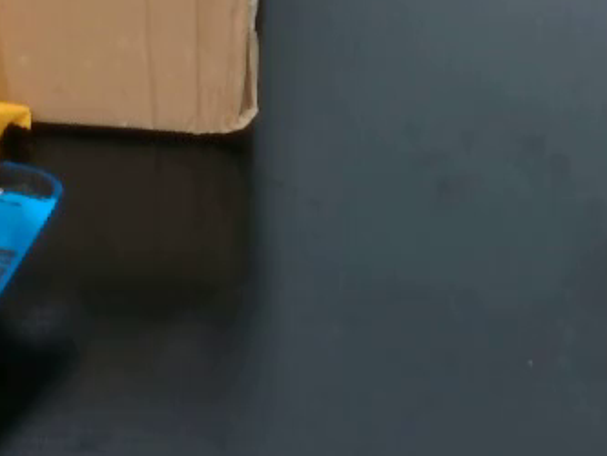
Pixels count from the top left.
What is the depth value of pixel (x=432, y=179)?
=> 47.7 centimeters
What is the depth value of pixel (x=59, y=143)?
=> 47.6 centimeters
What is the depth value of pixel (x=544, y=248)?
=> 45.0 centimeters
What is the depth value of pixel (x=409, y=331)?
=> 41.2 centimeters
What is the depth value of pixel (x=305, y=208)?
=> 45.7 centimeters
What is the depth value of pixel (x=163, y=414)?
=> 37.6 centimeters
